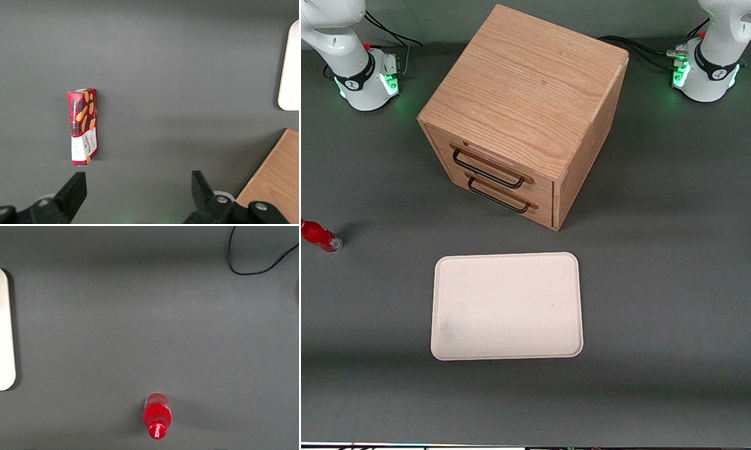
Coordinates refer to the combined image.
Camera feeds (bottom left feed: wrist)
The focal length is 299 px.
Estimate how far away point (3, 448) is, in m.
0.657
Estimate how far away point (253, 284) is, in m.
0.618
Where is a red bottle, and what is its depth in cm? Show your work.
Position in the image: (158, 416)
Edges: (142, 416), (171, 416)
Apparent size = 171 - 142 = 29 px
Real size ≈ 5.1 cm
Distance from the camera = focal length × real size / apparent size = 299 × 5.1 / 29 = 52.6 cm
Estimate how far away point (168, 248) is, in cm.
62.0
